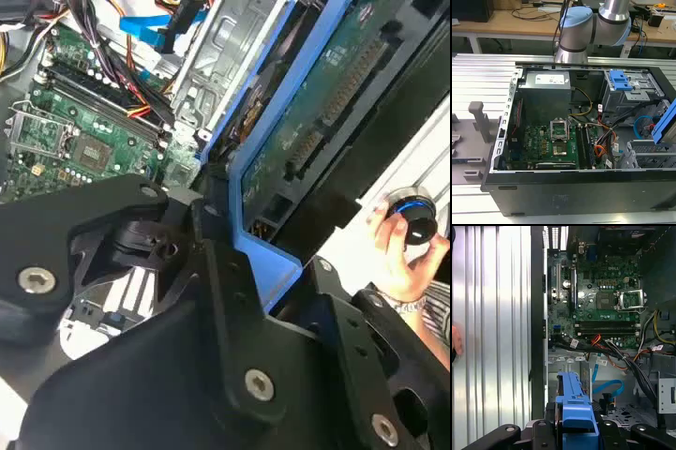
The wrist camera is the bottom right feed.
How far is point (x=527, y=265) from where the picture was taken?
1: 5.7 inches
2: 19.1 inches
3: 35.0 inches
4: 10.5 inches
2

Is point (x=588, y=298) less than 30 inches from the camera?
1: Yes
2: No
1

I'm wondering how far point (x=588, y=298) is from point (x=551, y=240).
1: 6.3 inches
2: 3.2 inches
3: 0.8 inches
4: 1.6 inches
1

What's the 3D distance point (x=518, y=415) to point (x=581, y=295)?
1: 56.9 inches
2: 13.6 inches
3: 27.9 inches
2

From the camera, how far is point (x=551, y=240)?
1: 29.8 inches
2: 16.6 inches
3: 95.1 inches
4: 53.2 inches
2

